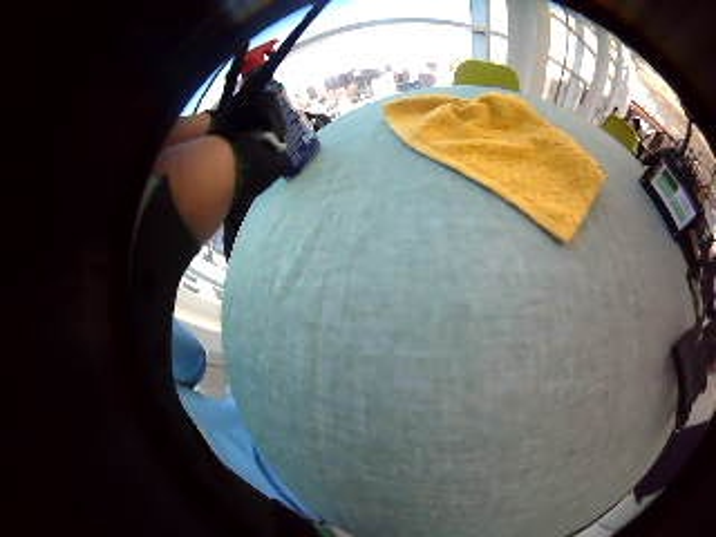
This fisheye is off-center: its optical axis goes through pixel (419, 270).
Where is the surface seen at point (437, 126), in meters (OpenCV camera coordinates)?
(0.019, -0.157, 0.158)

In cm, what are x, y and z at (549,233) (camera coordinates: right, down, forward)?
(9.3, -2.7, 10.8)

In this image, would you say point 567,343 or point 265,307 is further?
point 265,307

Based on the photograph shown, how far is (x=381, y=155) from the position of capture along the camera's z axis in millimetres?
175

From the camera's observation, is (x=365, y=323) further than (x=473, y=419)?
Yes

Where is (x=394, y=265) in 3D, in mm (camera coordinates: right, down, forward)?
(-16, -4, 116)

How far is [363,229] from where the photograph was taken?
0.435ft

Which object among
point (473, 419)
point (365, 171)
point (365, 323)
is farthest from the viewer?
point (365, 171)

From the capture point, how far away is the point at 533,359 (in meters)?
0.080

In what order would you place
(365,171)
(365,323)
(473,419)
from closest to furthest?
(473,419), (365,323), (365,171)

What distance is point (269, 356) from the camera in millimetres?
102

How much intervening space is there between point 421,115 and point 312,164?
170mm

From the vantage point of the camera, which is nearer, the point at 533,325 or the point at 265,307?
the point at 533,325

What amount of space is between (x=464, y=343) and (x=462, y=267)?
4.4 cm

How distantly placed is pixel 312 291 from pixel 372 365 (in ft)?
0.229

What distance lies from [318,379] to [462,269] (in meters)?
0.115

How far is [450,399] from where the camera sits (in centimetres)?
7.9

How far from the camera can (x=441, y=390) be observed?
0.082 metres

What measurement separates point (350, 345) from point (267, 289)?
10.6 centimetres

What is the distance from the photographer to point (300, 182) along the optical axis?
0.622 feet

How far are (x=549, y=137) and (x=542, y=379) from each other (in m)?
0.223

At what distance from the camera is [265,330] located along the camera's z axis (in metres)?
0.112

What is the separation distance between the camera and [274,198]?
0.193 m
